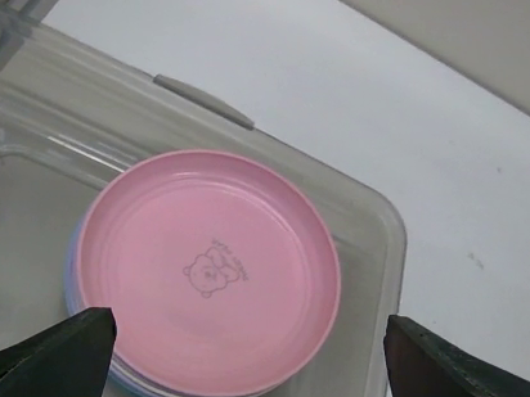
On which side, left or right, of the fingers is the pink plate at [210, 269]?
Left, no doubt.
